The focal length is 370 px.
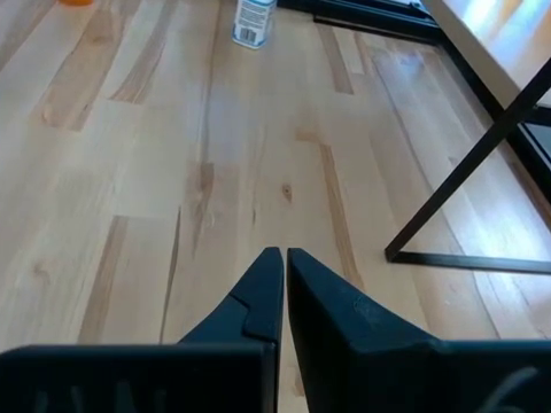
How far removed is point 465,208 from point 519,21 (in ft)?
0.510

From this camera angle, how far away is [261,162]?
324mm

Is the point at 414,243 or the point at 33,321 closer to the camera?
the point at 33,321

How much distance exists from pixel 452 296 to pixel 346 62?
12.63 inches

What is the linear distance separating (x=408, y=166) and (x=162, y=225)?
240 mm

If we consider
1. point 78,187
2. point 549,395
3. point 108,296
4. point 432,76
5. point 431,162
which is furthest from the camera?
point 432,76

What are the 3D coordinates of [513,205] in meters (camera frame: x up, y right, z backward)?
(0.001, 0.228, -0.370)

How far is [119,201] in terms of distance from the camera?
26.2 centimetres

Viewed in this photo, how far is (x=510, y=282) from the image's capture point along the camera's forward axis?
0.305 metres

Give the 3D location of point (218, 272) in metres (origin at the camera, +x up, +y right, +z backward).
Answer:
(-0.043, -0.038, -0.246)

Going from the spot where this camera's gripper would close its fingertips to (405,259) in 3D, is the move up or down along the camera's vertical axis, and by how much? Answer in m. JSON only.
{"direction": "down", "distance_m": 0.023}

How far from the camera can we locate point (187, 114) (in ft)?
1.119

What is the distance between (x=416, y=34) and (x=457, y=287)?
0.439 m

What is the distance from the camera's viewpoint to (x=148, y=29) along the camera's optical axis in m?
0.420

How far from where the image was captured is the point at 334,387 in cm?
6.5

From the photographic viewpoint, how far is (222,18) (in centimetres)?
47.9

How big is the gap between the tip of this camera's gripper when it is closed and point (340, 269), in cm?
17.1

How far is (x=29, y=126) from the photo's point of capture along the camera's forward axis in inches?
11.21

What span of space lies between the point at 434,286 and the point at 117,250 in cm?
22.7

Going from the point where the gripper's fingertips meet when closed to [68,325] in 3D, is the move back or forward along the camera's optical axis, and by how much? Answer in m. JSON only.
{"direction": "forward", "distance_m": 0.092}

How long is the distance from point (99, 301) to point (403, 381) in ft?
0.696

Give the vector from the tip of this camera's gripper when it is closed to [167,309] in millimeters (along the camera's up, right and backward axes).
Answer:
(-44, -70, -112)

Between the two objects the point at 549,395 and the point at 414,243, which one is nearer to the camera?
the point at 549,395

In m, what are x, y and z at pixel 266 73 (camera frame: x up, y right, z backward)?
(0.148, -0.010, -0.417)

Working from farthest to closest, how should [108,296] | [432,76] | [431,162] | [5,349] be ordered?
[432,76] → [431,162] → [108,296] → [5,349]

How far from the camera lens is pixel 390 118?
16.47 inches

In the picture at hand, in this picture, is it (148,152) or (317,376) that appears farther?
(148,152)
